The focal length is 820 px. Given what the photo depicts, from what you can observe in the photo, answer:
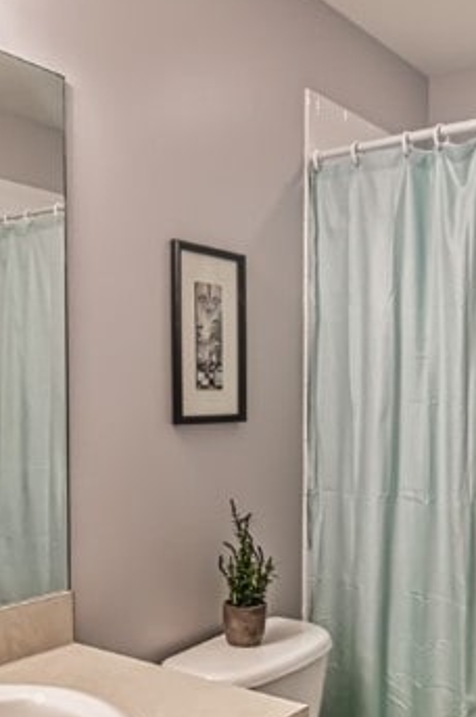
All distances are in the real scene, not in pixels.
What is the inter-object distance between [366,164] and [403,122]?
668mm

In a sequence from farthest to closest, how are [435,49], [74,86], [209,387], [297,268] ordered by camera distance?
[435,49]
[297,268]
[209,387]
[74,86]

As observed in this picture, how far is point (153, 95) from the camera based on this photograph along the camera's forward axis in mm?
1895

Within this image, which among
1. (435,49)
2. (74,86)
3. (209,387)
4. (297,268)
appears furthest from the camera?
(435,49)

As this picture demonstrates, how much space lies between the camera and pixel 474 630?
2.03m

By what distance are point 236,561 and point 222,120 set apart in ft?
3.56

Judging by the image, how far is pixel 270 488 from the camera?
2222 millimetres

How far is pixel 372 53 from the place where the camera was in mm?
2738

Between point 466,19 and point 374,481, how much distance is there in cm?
144

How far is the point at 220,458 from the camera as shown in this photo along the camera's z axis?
6.69 feet

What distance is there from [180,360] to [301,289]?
61 centimetres

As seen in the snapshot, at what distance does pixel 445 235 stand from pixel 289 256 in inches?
16.8

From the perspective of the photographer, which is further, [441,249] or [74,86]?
[441,249]

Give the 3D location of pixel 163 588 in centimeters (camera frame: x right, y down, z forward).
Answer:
(-17, 53, 183)

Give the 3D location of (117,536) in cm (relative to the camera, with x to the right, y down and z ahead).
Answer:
(-26, 39, 173)

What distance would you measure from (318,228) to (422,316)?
0.41 metres

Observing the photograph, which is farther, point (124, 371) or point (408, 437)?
point (408, 437)

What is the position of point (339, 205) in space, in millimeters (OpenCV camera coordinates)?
(283, -416, 2361)

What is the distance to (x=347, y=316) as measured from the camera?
2332 millimetres

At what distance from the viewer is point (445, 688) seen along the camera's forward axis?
205 cm

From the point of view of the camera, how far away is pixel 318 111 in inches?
96.4

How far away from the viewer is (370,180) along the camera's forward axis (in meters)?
2.31

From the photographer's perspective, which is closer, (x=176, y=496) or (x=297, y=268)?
(x=176, y=496)
